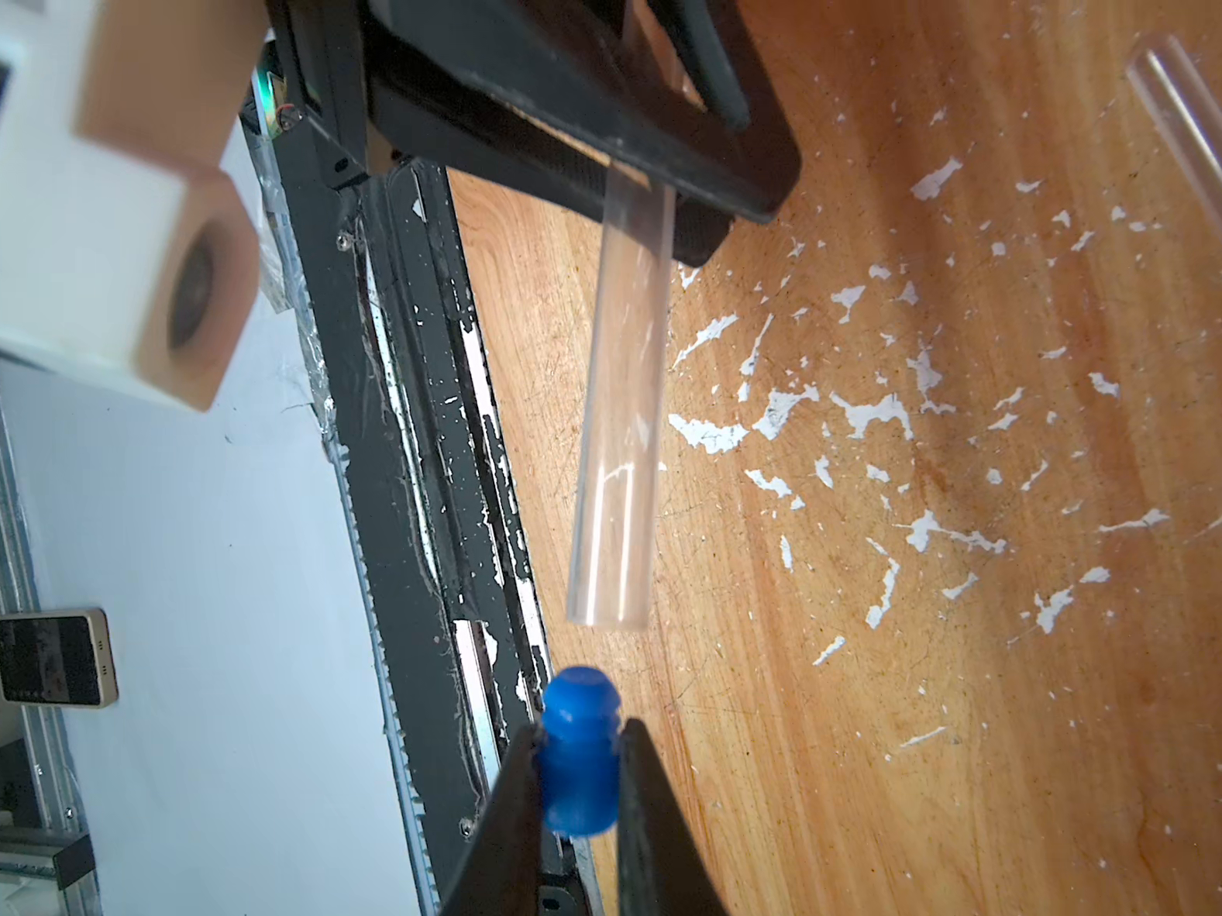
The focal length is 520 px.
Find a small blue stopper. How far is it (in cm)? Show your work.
Location: (579, 721)
Endpoints: (540, 750), (617, 752)
Size in the image = sqrt((617 - 540)^2 + (752 - 750)^2) = 77 px
Real size: about 1.3 cm
Depth = focal length * real size / size in the image = 520 * 1.3 / 77 = 8.8 cm
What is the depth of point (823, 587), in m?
0.249
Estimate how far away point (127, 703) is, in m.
0.442
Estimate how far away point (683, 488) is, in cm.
26.9
